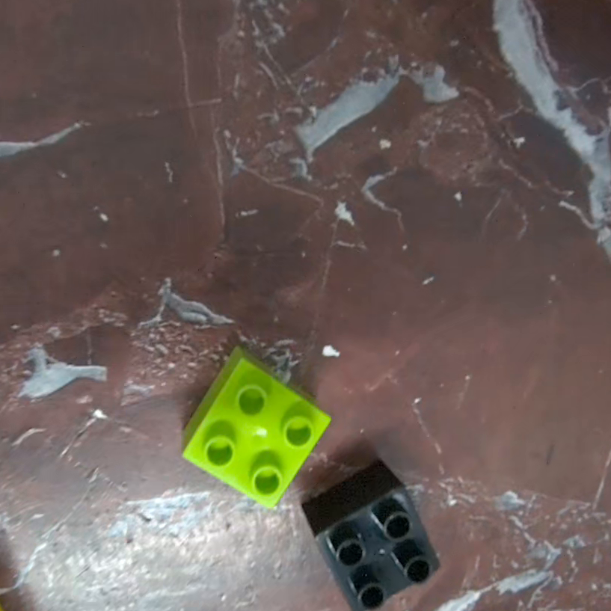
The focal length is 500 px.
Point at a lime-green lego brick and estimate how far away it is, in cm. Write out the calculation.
Pixel: (258, 428)
Opposite edges: (205, 398), (303, 461)
Apparent span = √((303 − 205)² + (461 − 398)²) = 117 px
Actual span ≈ 3.4 cm
Distance = focal length × actual span / apparent span = 500 × 3.4 / 117 = 14.5 cm
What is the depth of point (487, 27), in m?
0.149
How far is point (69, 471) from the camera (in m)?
0.160
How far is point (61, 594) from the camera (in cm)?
16.8
